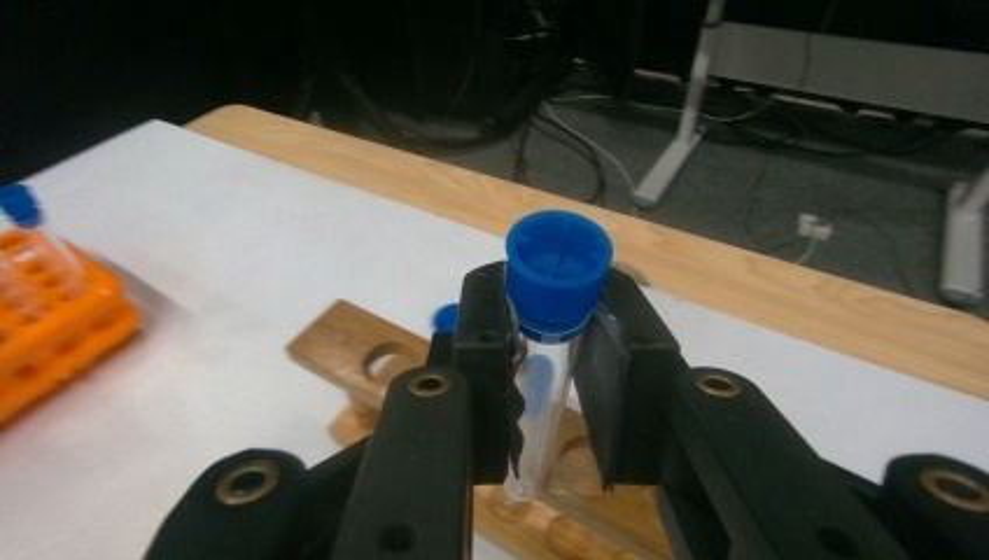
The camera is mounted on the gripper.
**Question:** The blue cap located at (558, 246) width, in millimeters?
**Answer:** Something like 13 millimeters.

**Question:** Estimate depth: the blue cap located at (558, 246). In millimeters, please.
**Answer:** Approximately 72 millimeters.

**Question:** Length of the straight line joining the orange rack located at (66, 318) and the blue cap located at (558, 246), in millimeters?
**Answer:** I'd say 344 millimeters.

